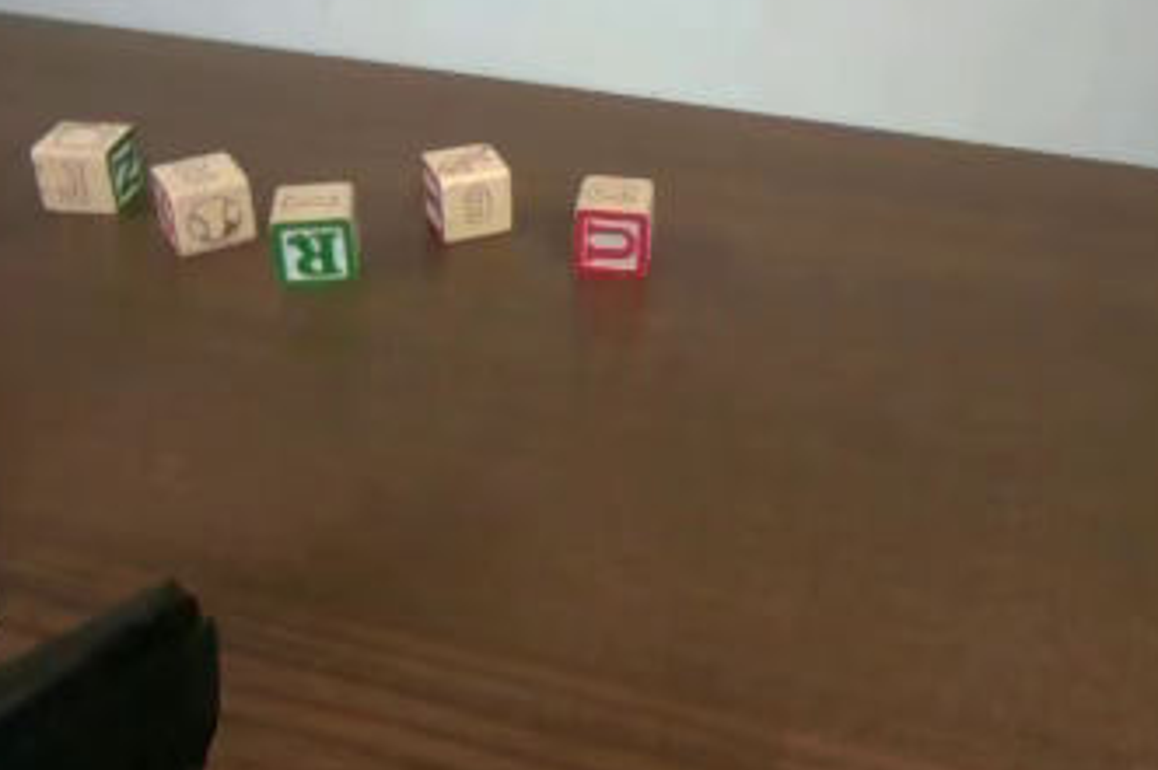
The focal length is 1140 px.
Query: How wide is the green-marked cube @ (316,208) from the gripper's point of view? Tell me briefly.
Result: 3.2 cm
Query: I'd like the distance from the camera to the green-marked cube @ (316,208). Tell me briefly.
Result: 44.5 cm or so.
